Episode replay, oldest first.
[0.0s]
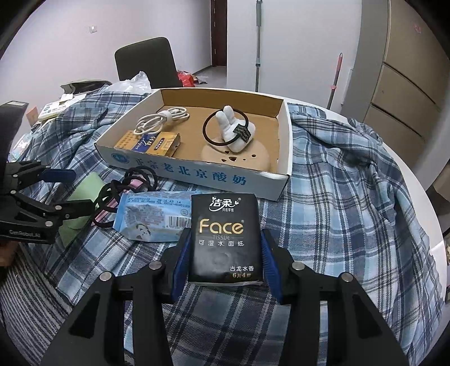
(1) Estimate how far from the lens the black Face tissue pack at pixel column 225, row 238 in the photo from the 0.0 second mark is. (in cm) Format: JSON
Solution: {"answer_cm": 10.7}
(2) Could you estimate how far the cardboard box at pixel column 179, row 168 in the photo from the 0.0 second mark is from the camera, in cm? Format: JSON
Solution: {"answer_cm": 16.9}
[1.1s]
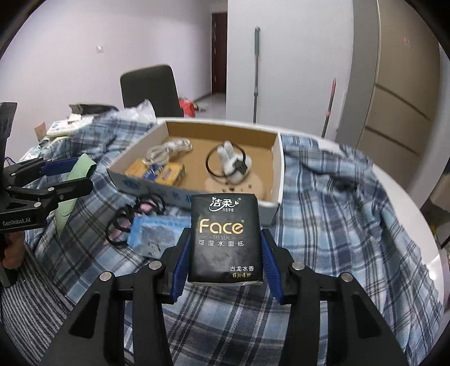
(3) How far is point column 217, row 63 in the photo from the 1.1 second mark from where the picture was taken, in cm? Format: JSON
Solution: {"answer_cm": 324.6}
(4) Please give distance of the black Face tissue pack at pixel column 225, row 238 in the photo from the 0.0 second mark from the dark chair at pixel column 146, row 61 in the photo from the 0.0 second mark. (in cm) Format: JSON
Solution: {"answer_cm": 111.0}
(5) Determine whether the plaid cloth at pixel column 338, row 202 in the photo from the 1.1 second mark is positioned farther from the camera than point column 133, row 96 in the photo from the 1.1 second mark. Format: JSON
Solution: {"answer": false}
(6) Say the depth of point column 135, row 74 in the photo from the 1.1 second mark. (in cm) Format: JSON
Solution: {"answer_cm": 77.9}
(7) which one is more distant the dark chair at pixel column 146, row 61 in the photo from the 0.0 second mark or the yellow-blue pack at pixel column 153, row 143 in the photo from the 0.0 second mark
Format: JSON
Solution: {"answer": "dark chair"}
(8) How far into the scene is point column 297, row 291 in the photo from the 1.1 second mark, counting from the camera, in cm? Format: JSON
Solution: {"answer_cm": 6.2}
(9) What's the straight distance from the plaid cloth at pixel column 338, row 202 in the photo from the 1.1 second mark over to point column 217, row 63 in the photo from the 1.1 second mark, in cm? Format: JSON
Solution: {"answer_cm": 421.7}
